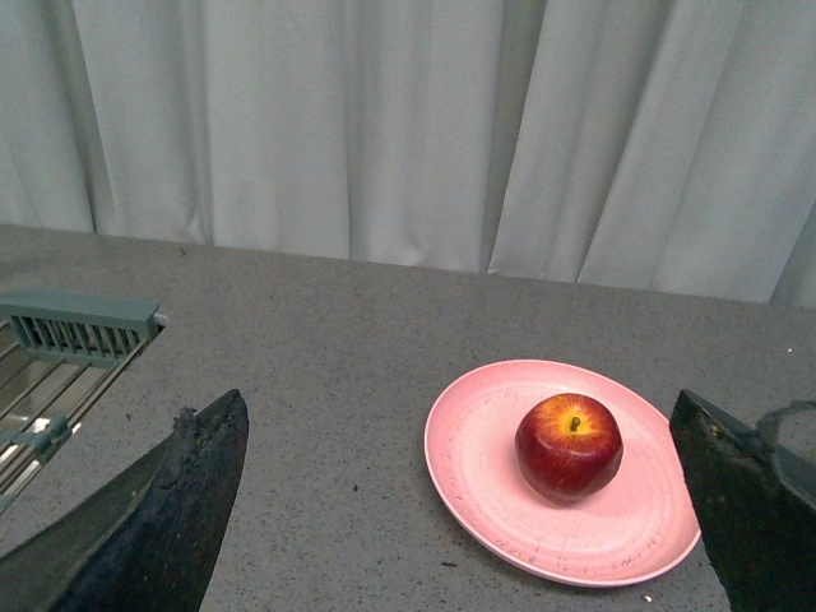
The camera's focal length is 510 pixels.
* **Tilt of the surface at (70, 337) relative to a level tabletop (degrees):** 88
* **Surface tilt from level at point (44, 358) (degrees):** 1
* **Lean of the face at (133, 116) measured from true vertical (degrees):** 4
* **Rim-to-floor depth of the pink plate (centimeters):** 2.2
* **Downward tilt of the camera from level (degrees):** 33
